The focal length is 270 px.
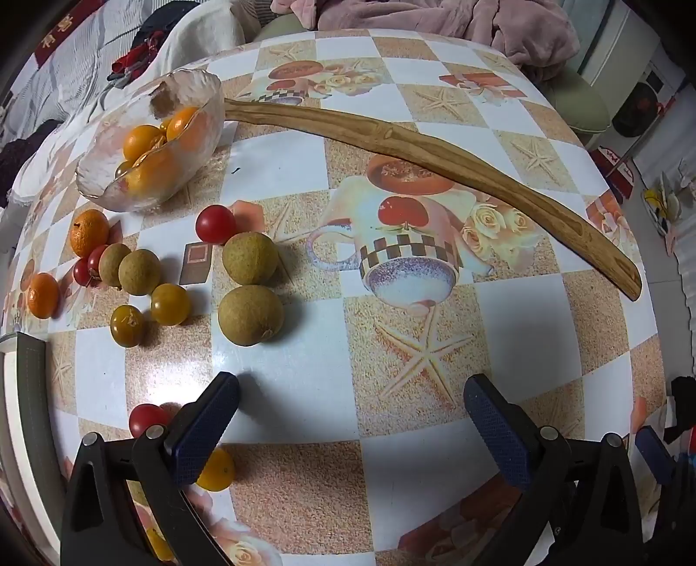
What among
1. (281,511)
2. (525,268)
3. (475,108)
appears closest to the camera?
(281,511)

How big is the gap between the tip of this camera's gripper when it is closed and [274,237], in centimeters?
7.6

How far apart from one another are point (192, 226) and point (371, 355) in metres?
0.125

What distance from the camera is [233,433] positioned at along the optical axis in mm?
104

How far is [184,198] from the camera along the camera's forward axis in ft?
0.467

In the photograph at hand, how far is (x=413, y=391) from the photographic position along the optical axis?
11.0 cm

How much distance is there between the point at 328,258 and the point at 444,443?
10.2 centimetres

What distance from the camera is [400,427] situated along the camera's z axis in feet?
0.344

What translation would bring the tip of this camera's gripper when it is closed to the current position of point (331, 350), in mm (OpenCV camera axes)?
(-8, -11, -15)

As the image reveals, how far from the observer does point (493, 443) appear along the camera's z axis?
7.5 centimetres

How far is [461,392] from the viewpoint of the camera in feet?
0.357

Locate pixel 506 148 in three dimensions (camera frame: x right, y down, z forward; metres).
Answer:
(0.118, -0.113, 0.155)

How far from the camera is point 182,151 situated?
0.110 metres

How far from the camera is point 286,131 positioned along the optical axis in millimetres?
157

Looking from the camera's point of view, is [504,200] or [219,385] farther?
[504,200]

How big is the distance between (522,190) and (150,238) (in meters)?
0.236

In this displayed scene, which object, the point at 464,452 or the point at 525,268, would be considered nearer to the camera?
the point at 464,452

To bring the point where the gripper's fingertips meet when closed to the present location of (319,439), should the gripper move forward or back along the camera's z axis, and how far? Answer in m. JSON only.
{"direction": "back", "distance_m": 0.027}

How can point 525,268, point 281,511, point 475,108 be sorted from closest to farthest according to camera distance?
point 281,511
point 525,268
point 475,108

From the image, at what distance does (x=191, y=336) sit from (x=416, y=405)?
0.112 m

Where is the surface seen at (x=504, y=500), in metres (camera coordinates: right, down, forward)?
(0.079, 0.104, 0.090)

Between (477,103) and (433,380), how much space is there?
0.752 feet

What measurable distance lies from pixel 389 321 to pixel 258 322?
56 mm

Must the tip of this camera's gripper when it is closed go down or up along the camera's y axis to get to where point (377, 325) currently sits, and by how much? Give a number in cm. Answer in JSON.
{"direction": "up", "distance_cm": 2.2}

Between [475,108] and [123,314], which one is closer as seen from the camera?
[123,314]

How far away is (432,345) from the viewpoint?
0.379 ft

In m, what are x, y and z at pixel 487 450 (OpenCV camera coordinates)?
(0.065, 0.073, 0.100)
